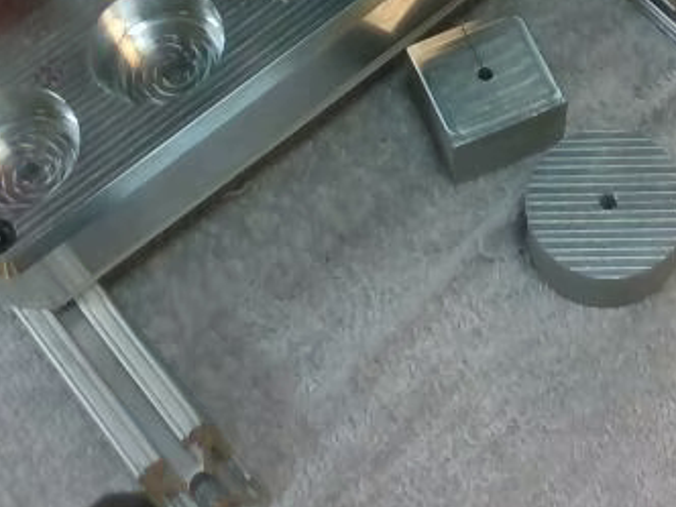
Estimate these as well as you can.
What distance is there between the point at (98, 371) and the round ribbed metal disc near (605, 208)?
~6 inches.
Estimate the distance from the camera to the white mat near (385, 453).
~15 inches.
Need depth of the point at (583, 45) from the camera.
~16 inches.
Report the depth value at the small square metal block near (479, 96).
~15 inches.
